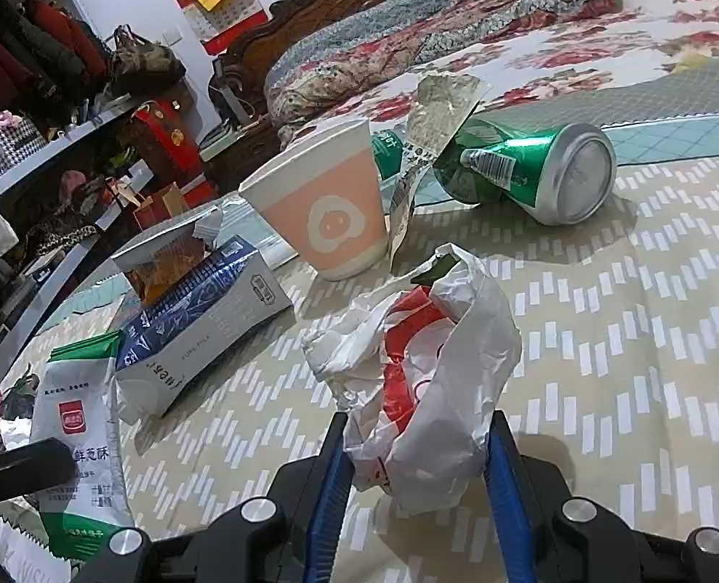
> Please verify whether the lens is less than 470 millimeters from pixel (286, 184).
yes
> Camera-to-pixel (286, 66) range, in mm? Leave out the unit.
1864
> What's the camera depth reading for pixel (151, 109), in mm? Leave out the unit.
1885
